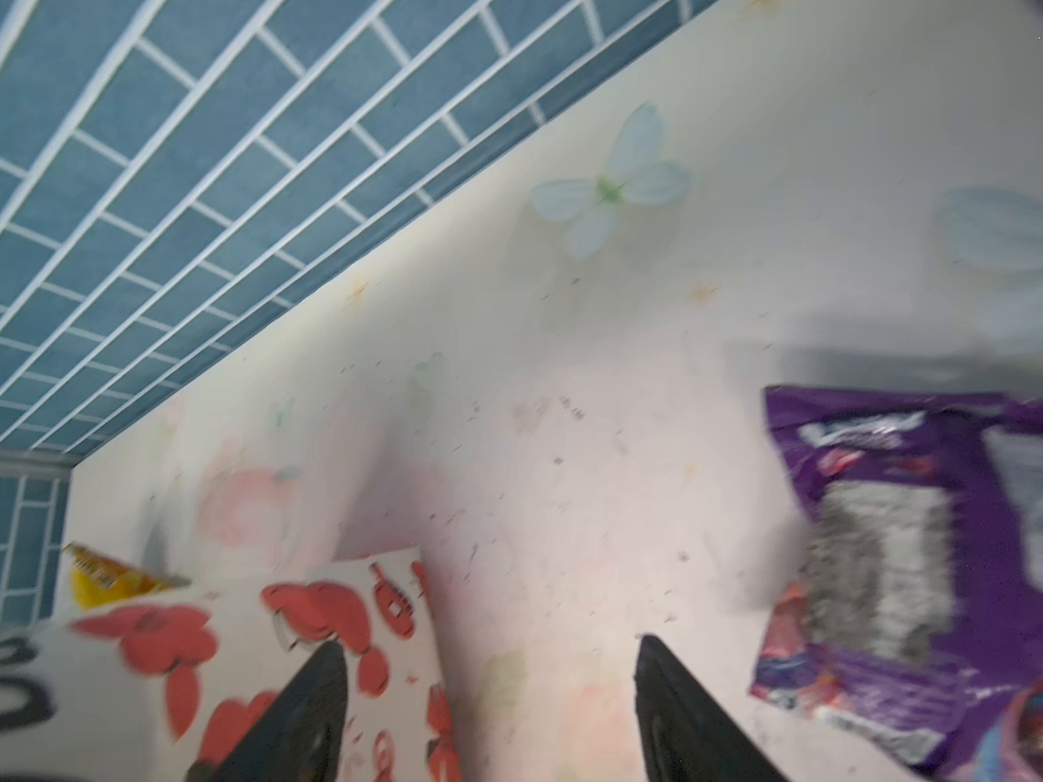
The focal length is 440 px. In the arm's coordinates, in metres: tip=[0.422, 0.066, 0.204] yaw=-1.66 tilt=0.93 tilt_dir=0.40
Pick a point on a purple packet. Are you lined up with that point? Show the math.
Purple packet: pixel (922, 625)
Going straight down, the gripper lands at: (659, 600)
Gap right in the picture ≈ 0.099 m
Gap up in the picture ≈ -0.001 m
Picture right, in the arm's axes = (cos(yaw), sin(yaw)) = (cos(-1.66), sin(-1.66)) = (-0.089, -0.996)
Picture up, in the arm's axes = (-sin(yaw), cos(yaw)) = (0.996, -0.089)
Move = gap right · picture right + gap up · picture up = 0.099 · (-0.089, -0.996) + (-0.001) · (0.996, -0.089) = (-0.010, -0.099) m
Target = tip + move = (0.422, 0.066) + (-0.010, -0.099) = (0.412, -0.033) m
Length of the move = √((-0.010)² + (-0.099)²) = 0.100 m
Lined up (within 0.02 m)? 0.100 ≥ 0.02, so no
